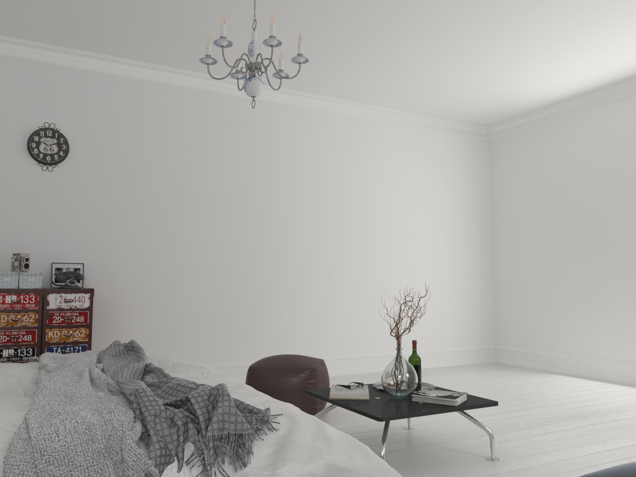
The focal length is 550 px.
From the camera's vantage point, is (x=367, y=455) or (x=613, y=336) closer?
(x=367, y=455)

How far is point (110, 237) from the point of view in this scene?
16.2ft

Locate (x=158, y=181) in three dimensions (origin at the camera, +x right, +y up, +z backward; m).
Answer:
(-1.50, 0.54, -5.18)

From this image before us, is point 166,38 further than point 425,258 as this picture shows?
No

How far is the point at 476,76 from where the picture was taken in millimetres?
5448

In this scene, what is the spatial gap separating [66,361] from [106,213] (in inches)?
93.3

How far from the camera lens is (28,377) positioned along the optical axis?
2542 millimetres

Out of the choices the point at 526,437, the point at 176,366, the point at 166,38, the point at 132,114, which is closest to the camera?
the point at 176,366

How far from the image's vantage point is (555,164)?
20.8 ft

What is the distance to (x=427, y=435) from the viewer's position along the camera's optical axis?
3.55m

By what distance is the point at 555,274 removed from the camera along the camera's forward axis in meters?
6.27

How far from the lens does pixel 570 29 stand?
4441 mm

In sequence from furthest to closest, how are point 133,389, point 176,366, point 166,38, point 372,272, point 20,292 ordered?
1. point 372,272
2. point 166,38
3. point 20,292
4. point 176,366
5. point 133,389

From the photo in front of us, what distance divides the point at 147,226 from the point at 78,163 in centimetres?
80

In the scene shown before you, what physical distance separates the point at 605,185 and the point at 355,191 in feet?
8.63

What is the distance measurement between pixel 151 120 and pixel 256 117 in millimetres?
1074

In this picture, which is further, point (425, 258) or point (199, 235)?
point (425, 258)

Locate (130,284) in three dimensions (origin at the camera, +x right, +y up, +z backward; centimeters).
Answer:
(-170, -41, -500)

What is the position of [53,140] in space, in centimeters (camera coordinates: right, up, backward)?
(-228, 85, -476)

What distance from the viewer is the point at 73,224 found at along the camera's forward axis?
4.81 m

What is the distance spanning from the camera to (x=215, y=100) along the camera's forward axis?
5511 millimetres

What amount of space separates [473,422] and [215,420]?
75.8 inches

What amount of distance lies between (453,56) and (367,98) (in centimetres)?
130
